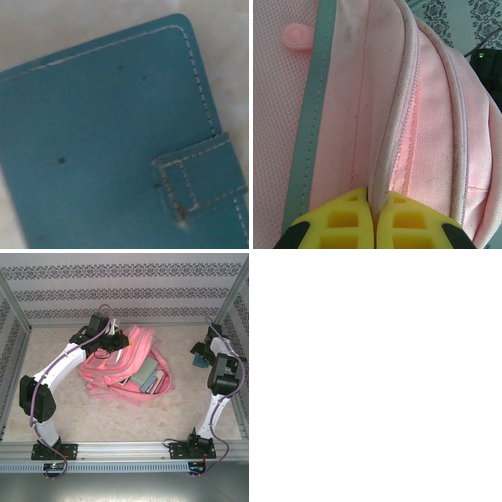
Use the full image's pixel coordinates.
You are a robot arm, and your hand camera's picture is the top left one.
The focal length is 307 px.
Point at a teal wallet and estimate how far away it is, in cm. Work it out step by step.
Position in the image: (119, 167)
Opposite edges: (22, 230), (237, 156)
Span in the image = √((237 − 22)² + (230 − 156)²) = 227 px
Actual span ≈ 7.4 cm
Depth = focal length × actual span ÷ span in the image = 307 × 7.4 ÷ 227 = 10.0 cm
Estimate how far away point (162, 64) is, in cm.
9.6
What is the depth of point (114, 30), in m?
0.110
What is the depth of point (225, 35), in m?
0.107
